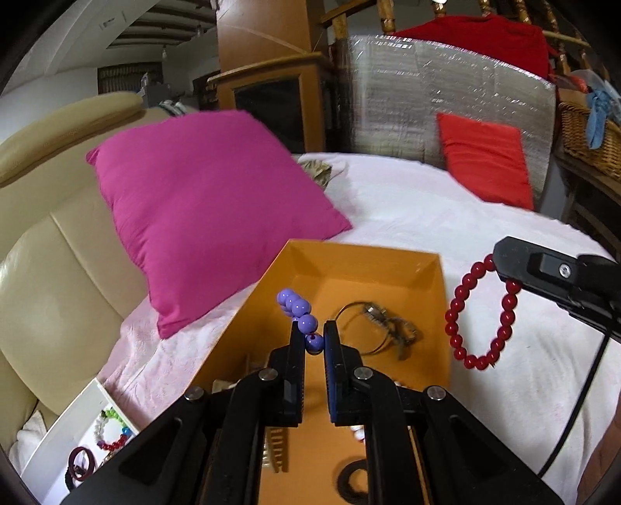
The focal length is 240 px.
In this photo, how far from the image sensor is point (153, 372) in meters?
0.233

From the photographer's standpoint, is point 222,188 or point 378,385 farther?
point 222,188

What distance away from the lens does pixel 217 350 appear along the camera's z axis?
0.197 metres

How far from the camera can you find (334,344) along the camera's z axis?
0.318 ft

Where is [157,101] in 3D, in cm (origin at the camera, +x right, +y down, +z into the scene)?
(-251.6, -272.7, 260.9)

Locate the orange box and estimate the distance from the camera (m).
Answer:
(365,268), 0.309 m

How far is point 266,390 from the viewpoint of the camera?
0.070 metres

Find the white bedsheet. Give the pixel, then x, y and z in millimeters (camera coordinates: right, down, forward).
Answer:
(446, 218), at (314, -112, 477)

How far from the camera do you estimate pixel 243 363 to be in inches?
9.19

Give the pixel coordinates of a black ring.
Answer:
(351, 482)

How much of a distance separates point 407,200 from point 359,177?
12.9 centimetres

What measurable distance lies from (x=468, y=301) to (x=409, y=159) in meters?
0.848

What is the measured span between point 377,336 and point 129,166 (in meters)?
0.406

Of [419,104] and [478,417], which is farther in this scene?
[419,104]

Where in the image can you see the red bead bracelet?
[483, 317]

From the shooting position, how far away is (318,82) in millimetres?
633

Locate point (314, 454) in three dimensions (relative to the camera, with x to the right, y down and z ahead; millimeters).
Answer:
(4, 158, 156)

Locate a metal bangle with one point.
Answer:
[378,326]

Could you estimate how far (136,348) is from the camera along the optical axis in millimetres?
250

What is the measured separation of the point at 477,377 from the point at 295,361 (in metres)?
0.221

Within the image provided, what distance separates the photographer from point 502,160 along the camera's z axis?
0.618 m

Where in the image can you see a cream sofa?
(50,272)
